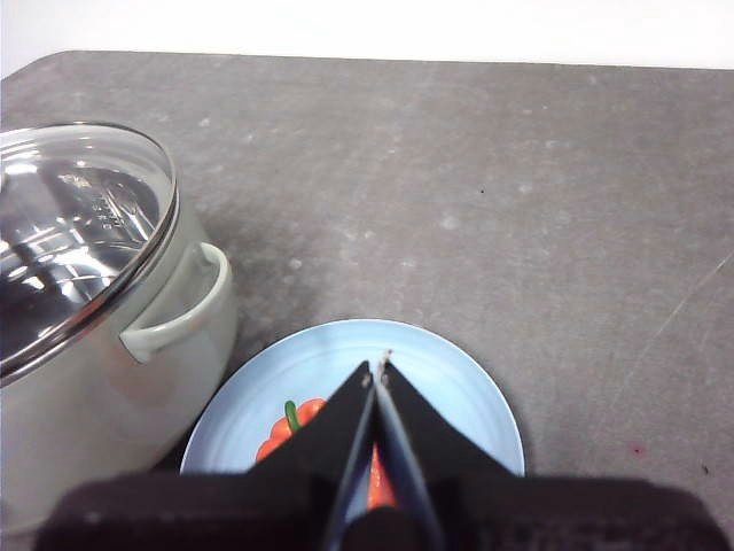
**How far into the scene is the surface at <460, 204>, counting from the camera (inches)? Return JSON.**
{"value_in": 19.3}

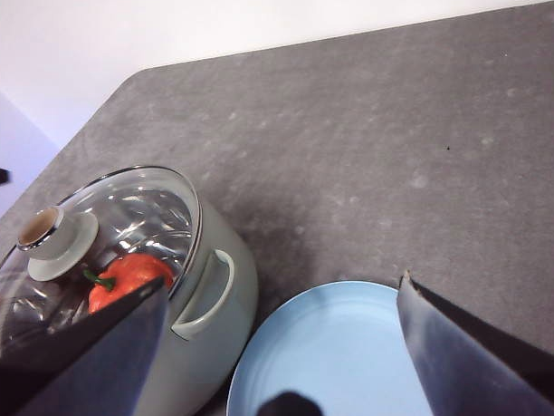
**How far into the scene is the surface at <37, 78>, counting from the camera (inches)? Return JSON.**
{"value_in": 47.8}

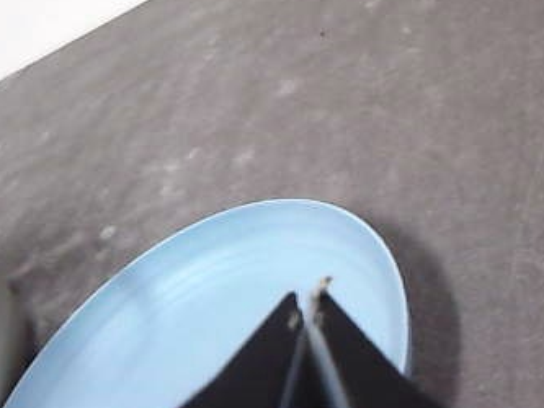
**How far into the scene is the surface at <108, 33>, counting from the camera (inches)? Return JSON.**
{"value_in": 31.6}

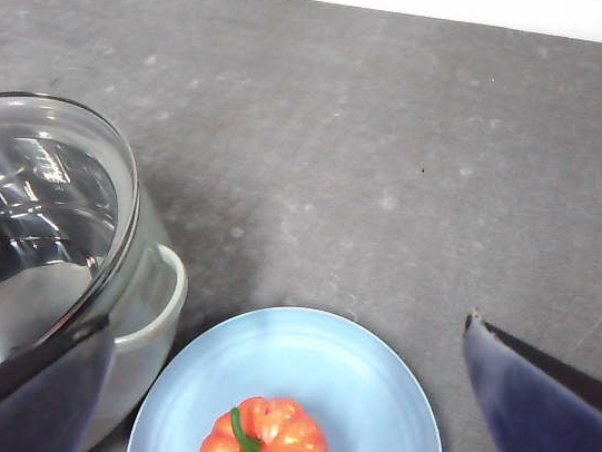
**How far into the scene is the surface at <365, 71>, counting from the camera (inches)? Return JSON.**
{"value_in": 23.7}

